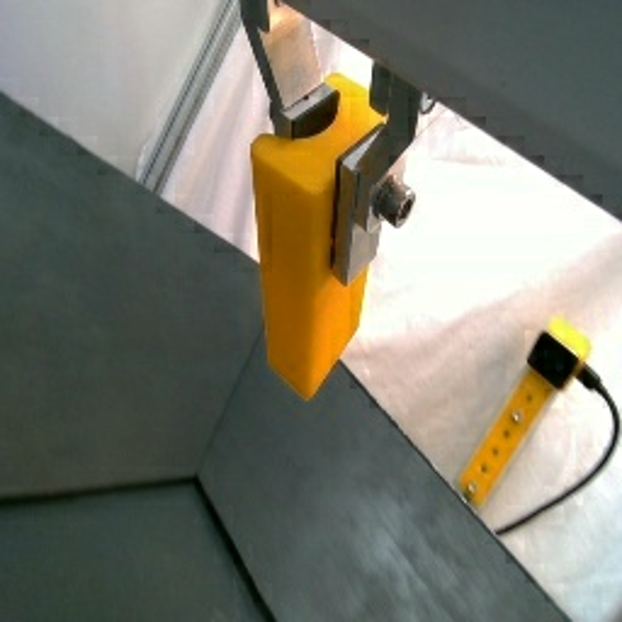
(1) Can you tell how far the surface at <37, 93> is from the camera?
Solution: 66.9 centimeters.
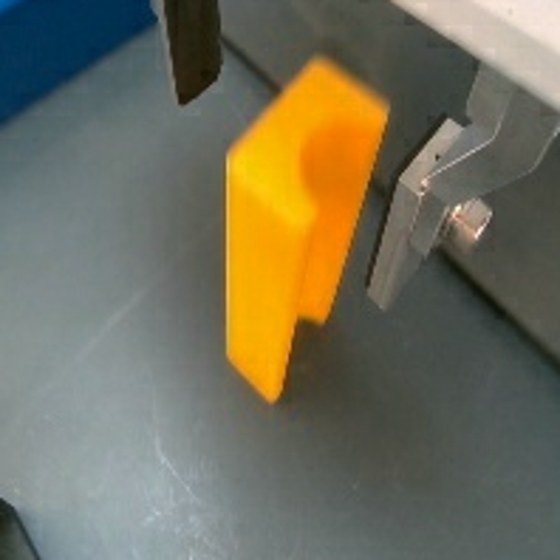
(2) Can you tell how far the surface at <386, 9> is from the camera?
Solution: 23.9 centimeters.
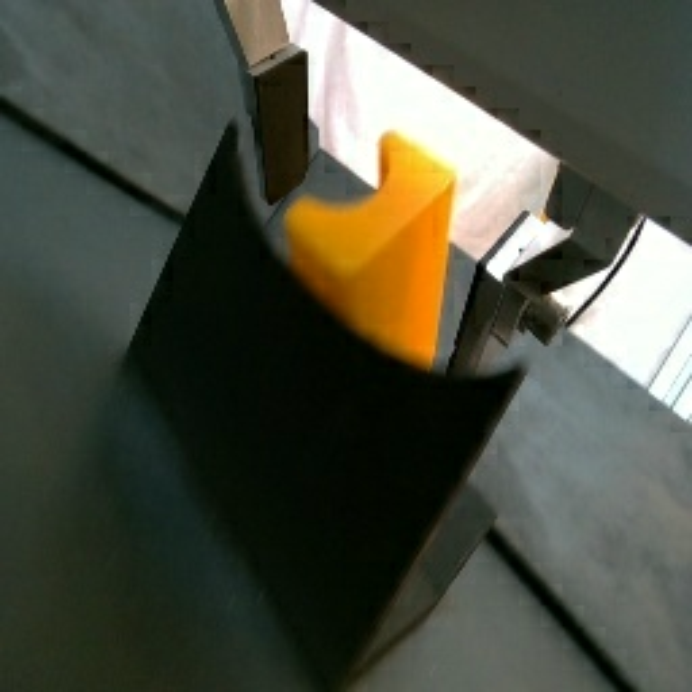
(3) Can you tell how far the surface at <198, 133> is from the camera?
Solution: 41.2 centimeters.
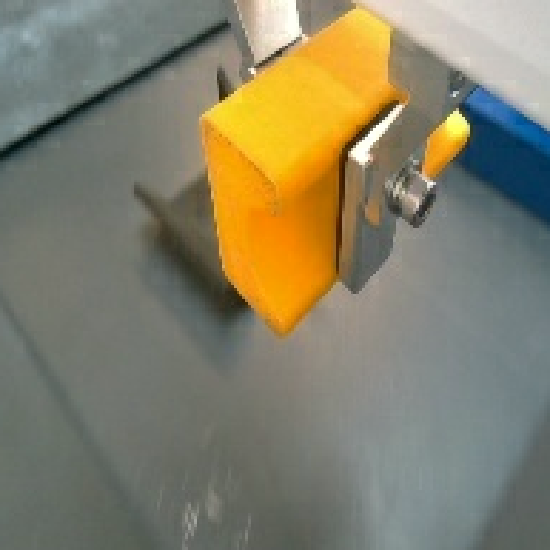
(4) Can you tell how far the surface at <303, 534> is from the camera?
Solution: 26.8 centimeters.
